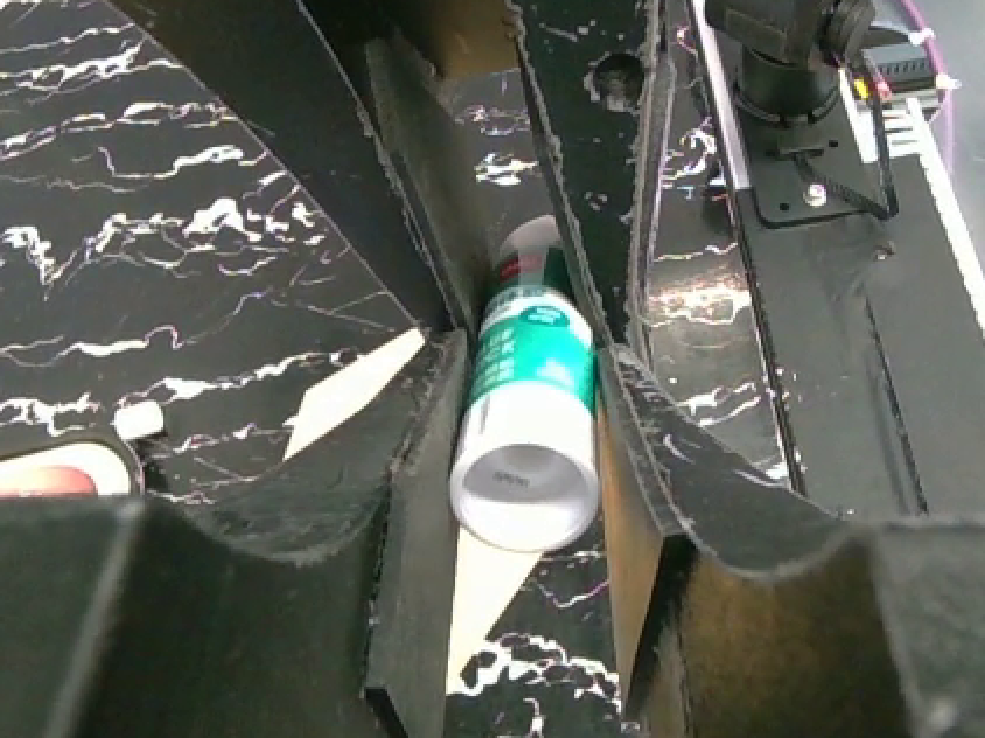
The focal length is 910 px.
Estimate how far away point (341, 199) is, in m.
0.136
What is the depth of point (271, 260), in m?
0.609
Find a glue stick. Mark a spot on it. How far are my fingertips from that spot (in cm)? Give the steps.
Where the fingertips would meet: at (537, 367), depth: about 14.9 cm
Glue stick: at (524, 484), depth: about 11.8 cm
Ahead = object depth - fingertip depth = 11.8 - 14.9 = -3.1 cm
Right of the fingertips: about -0.1 cm
Down from the fingertips: about 1.1 cm
Distance = sqrt(ahead^2 + right^2 + down^2) = sqrt((-3.1)^2 + (-0.1)^2 + 1.1^2) = 3.3 cm
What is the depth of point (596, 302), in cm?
14.8
